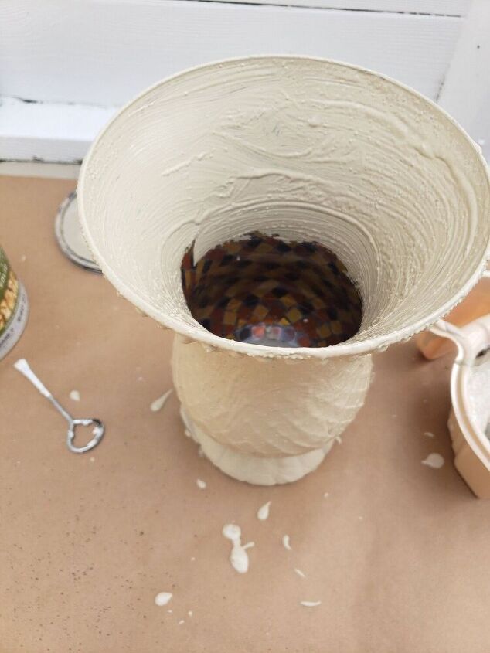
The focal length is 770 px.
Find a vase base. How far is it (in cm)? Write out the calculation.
Position in the image: (256, 463)
Endpoints: (186, 433), (314, 469)
Size in pixels = sqrt((314 - 186)^2 + (469 - 433)^2) = 133 px
Real size: about 10.4 cm
Distance from the camera = focal length * real size / size in pixels = 770 * 10.4 / 133 = 60.2 cm
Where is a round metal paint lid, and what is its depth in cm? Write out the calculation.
Position in the image: (73, 234)
Endpoints: (63, 199), (86, 269)
Size in pixels = sqrt((86 - 63)^2 + (269 - 199)^2) = 74 px
Real size: about 6.9 cm
Distance from the camera = focal length * real size / size in pixels = 770 * 6.9 / 74 = 71.8 cm
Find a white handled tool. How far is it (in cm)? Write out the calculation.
Position in the image: (65, 414)
Endpoints: (17, 361), (96, 446)
Size in pixels = sqrt((96 - 17)^2 + (446 - 361)^2) = 116 px
Real size: about 9.4 cm
Distance from the camera = focal length * real size / size in pixels = 770 * 9.4 / 116 = 62.4 cm
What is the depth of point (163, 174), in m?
0.475
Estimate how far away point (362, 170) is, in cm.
49.7
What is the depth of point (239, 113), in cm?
48.8
